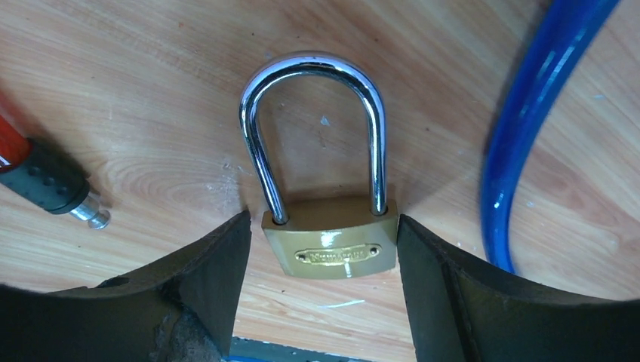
Suppose you tipped the photo onto its side so its top edge faced right. Which of the shackle or the brass padlock would sit nearer the right edge? the shackle
If both were identical tools, which would look smaller to this wrist camera, the shackle or the brass padlock? the brass padlock
If the picture were flipped upside down, would the shackle be above the brass padlock? no
If depth is the z coordinate along the optical axis, pointing away from the lens, is the depth of the brass padlock lower than that of the shackle? no
